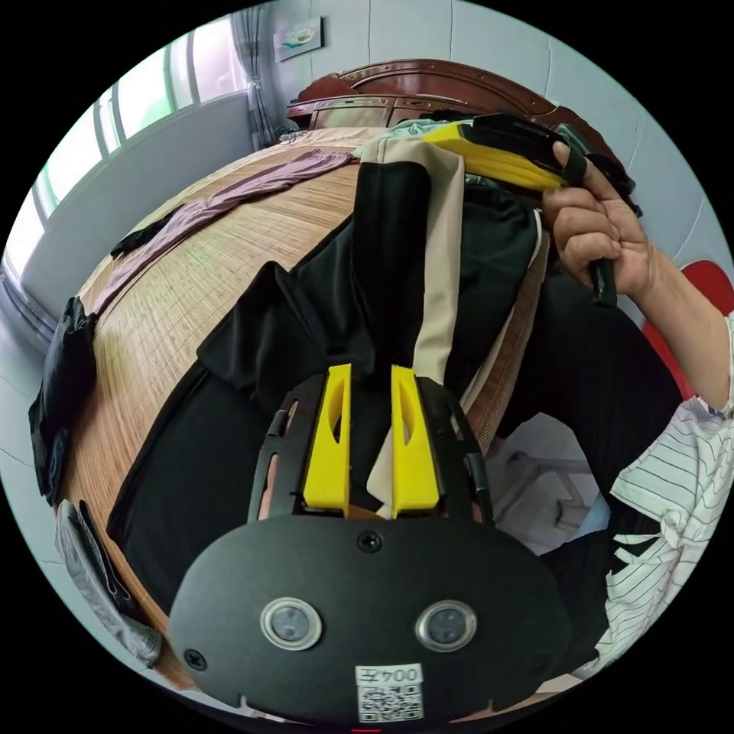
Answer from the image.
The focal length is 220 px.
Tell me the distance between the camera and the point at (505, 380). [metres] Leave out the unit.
0.253
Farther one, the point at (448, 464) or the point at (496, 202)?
point at (496, 202)
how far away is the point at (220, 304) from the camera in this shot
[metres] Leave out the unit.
0.304
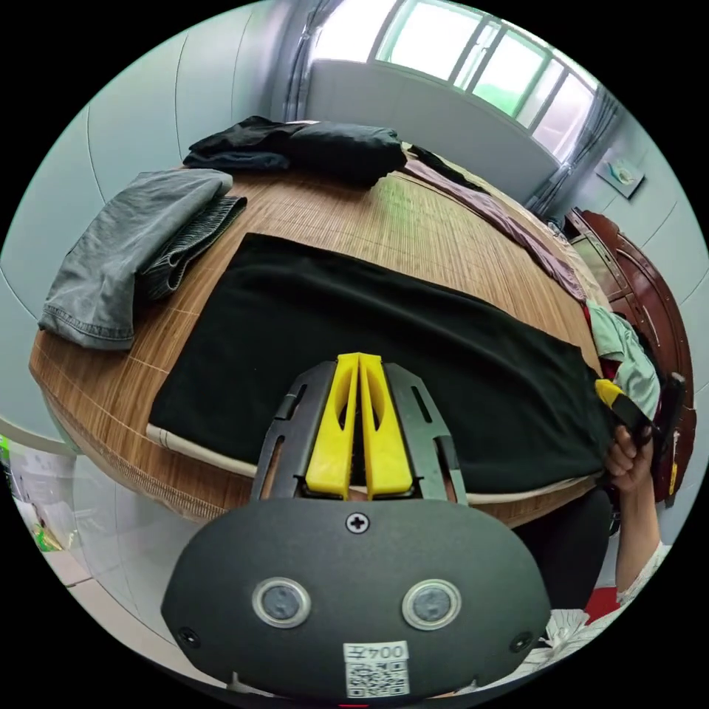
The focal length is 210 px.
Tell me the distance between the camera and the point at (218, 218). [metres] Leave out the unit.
0.238
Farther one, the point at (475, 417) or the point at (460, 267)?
point at (460, 267)
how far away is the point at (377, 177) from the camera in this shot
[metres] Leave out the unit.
0.378
